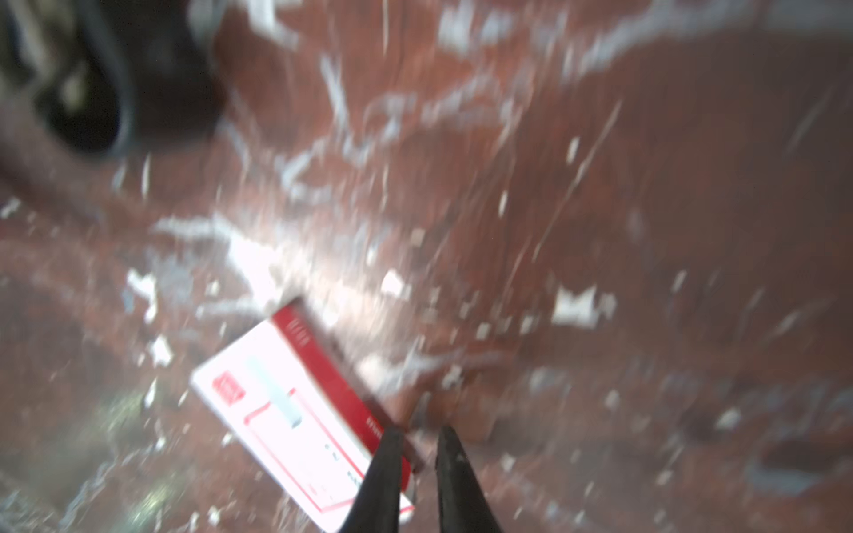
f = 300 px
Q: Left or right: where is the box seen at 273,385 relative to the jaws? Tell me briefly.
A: To reach the box seen at 273,385, the hand has to go left.
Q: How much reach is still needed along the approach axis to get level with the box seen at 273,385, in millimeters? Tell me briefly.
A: The gripper's remaining advance to be level with the box seen at 273,385 is 7 millimeters.
